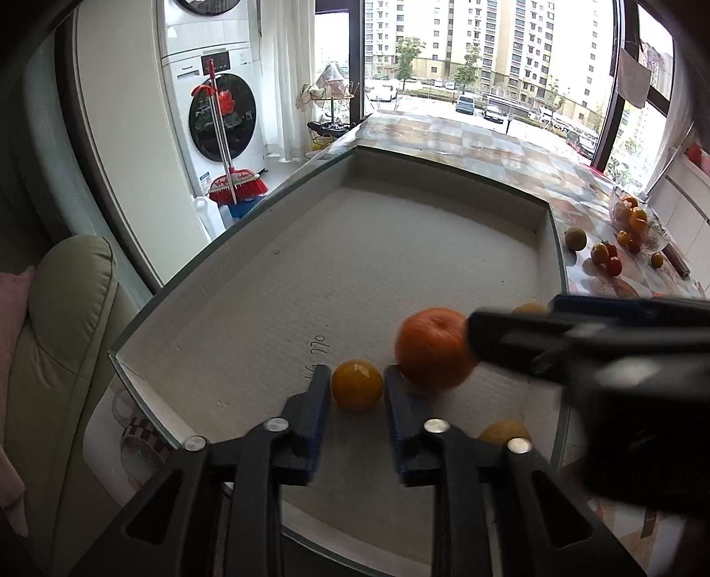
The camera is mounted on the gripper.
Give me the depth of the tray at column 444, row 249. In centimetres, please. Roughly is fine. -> roughly 20 cm
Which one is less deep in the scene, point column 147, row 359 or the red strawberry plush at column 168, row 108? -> not in frame
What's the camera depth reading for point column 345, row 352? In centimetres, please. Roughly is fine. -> roughly 14 cm
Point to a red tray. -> not visible
